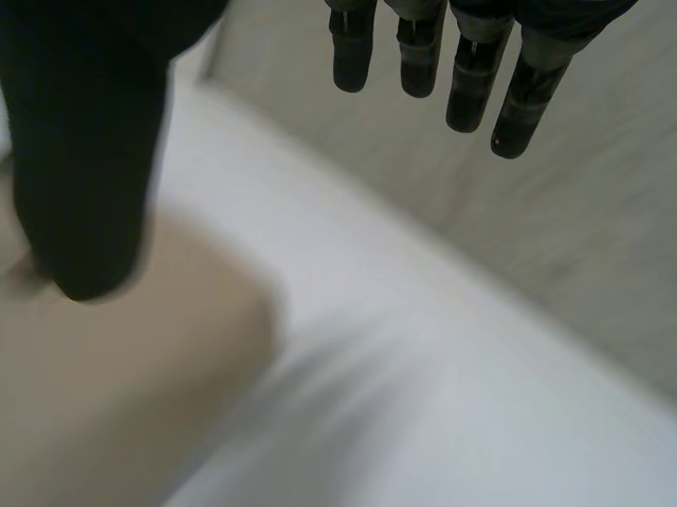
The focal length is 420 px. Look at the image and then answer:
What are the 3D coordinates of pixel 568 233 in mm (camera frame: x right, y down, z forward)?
(317, -22, 562)

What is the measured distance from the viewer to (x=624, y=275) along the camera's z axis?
0.532 m

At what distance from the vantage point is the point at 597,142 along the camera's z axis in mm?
525

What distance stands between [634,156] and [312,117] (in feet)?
1.666

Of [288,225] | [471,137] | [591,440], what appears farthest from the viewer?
[471,137]

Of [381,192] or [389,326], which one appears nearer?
[389,326]

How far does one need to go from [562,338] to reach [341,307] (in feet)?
0.965

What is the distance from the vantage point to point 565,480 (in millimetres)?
289

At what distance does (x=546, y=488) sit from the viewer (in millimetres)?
275

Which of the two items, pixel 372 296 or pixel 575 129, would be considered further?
pixel 575 129

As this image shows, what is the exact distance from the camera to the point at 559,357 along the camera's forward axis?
443 millimetres

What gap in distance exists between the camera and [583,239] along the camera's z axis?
552mm

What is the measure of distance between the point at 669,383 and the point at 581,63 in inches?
16.28

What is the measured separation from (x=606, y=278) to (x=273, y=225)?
0.441 m

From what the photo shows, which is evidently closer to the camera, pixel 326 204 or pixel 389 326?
pixel 389 326

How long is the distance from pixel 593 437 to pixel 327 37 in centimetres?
69.5

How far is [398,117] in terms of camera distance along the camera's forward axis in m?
0.678

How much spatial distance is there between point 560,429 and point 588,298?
0.290m

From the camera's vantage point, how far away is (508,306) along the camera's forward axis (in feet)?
1.624

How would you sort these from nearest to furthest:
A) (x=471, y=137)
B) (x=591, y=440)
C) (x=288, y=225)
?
(x=591, y=440) → (x=288, y=225) → (x=471, y=137)

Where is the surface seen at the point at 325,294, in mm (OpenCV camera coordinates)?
(-8, 38, 364)

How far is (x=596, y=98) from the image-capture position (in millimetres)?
518

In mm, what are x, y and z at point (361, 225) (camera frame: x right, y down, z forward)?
(33, -30, 515)
